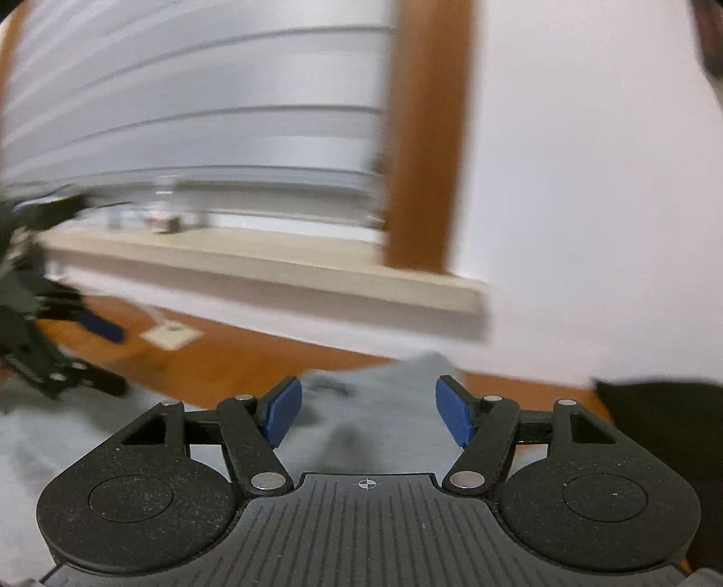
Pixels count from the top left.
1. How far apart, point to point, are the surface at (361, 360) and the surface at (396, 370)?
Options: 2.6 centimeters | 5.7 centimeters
5.7 centimeters
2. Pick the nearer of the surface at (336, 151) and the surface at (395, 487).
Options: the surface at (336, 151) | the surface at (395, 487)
the surface at (395, 487)
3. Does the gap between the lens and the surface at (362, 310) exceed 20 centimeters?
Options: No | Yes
Yes
